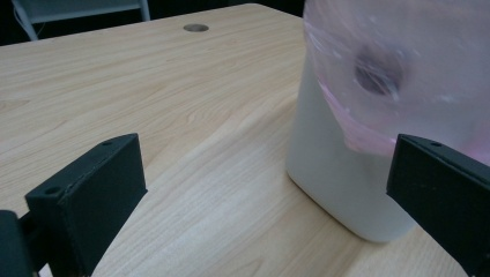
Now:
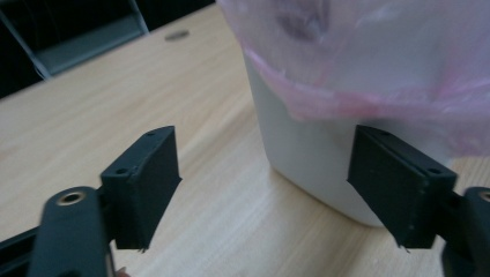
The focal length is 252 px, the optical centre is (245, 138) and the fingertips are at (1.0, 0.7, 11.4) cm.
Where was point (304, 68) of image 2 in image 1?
[367, 112]
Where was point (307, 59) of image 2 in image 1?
[372, 109]
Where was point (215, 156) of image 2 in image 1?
[234, 155]
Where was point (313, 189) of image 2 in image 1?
[327, 202]
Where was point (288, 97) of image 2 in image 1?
[350, 130]
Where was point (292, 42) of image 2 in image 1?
[364, 91]
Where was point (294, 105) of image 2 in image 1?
[353, 138]
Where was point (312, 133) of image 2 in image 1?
[348, 157]
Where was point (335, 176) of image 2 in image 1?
[361, 196]
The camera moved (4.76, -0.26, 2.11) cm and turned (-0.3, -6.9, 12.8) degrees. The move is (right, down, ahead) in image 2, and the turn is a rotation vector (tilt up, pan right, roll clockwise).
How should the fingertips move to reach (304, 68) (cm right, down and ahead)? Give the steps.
In image 1: (367, 112)
Lens distortion: small
Corrected for the turn = (367, 112) rotated by (0.3, 6.9, -12.8) degrees = (397, 77)
Parallax in x = 397 - 304 = 93 px
Pixels from centre = 397 - 245 = 152 px
Depth = (focal length * move right - pixels from centre * move ahead) / parallax = (252 * 4.76 - 152 * 2.11) / 93 = (1199.52 - 320.72) / 93 = 878.8 / 93 = 9.4 cm
Right of the camera = (x - centre x) * depth / focal length = (304 - 245) * 9.4 / 252 = 2.2 cm
Down from the camera = (y - centre y) * depth / focal length = (68 - 138) * 9.4 / 252 = -2.6 cm
From the fingertips = (right, down, depth) - fingertips = (2.2, -2.6, 9.4) - (1.0, 0.7, 11.4) = (1.2, -3.3, -2.0) cm
Would the fingertips close on that exact spot? no
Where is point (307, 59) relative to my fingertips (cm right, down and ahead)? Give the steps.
In image 1: (372, 109)
Lens distortion: small
Corrected for the turn = (372, 109) rotated by (0.3, 6.9, -12.8) degrees = (402, 73)
Parallax in x = 402 - 307 = 95 px
Pixels from centre = 402 - 245 = 157 px
Depth = (focal length * move right - pixels from centre * move ahead) / parallax = (252 * 4.76 - 157 * 2.11) / 95 = (1199.52 - 331.27) / 95 = 868.25 / 95 = 9.1 cm
Right of the camera = (x - centre x) * depth / focal length = (307 - 245) * 9.1 / 252 = 2.2 cm
Down from the camera = (y - centre y) * depth / focal length = (59 - 138) * 9.1 / 252 = -2.9 cm
From the fingertips = (right, down, depth) - fingertips = (2.2, -2.9, 9.1) - (1.0, 0.7, 11.4) = (1.2, -3.6, -2.3) cm
Would the fingertips close on that exact spot? no
